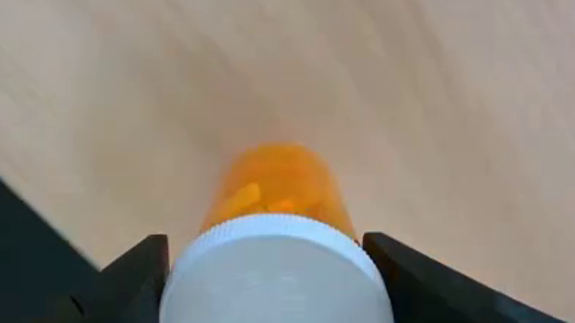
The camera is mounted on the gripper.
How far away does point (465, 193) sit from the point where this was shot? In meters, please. 0.180 m from the camera.
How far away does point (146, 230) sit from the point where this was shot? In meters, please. 0.168 m from the camera.
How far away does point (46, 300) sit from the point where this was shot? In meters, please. 0.197 m from the camera.
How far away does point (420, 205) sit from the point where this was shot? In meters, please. 0.179 m from the camera.
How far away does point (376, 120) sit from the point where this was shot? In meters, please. 0.168 m from the camera.
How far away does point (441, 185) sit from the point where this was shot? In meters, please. 0.178 m from the camera.
